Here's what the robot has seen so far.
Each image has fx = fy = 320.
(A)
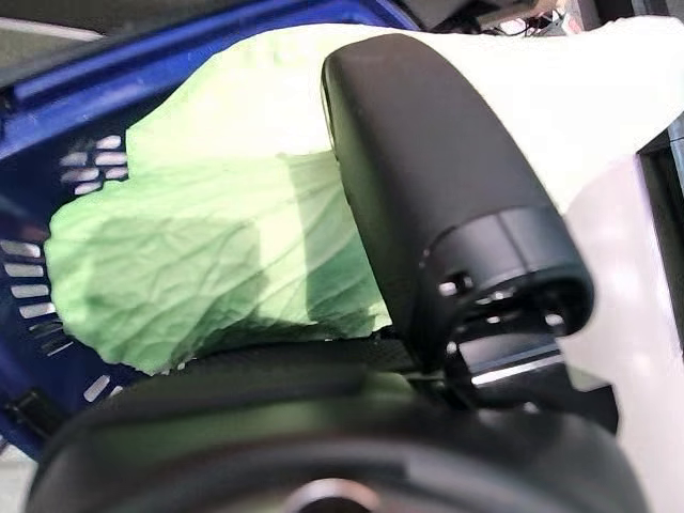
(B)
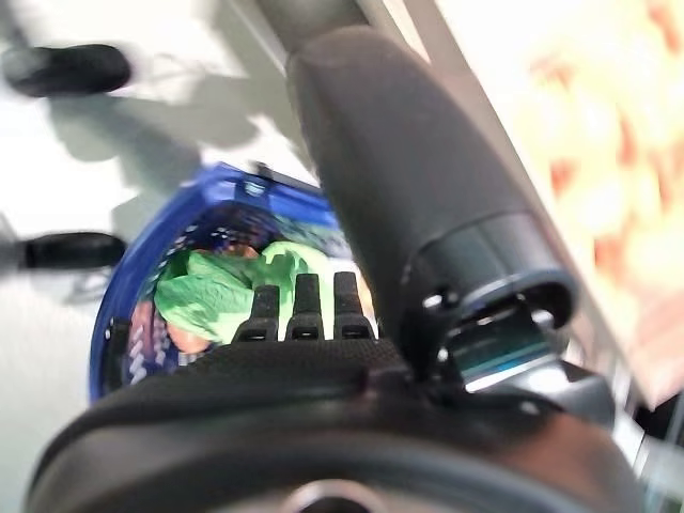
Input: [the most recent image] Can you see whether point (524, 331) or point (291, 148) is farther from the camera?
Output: Point (291, 148).
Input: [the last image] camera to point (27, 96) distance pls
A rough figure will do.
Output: 47 cm.
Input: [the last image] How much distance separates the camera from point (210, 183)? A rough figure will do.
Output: 28 cm.
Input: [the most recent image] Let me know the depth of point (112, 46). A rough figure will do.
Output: 50 cm.
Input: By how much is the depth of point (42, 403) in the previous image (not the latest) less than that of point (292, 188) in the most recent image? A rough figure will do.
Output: 13 cm.
